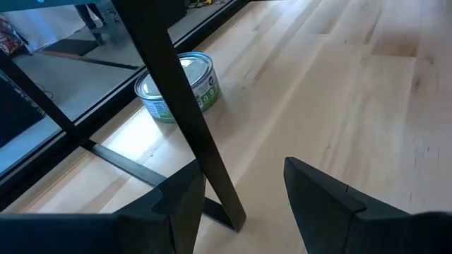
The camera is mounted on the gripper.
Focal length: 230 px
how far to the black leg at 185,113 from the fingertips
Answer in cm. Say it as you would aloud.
five centimetres

